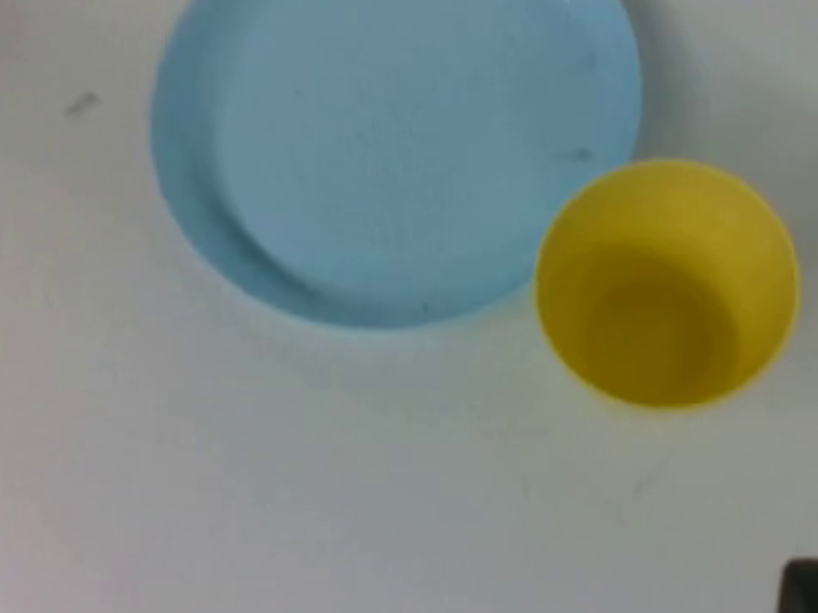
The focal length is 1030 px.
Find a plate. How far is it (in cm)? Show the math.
Pixel: (397, 118)
Endpoints: (150, 127), (638, 127)
Size in the image = 638 − 150 = 488 px
Actual size ≈ 18.8 cm
Distance from the camera = focal length × actual size ÷ size in the image = 1030 × 18.8 ÷ 488 = 39.7 cm
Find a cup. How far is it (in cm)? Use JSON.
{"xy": [667, 281], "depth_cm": 38.3}
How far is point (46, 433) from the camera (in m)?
0.40
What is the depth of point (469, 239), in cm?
39.6
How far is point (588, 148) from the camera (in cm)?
39.8
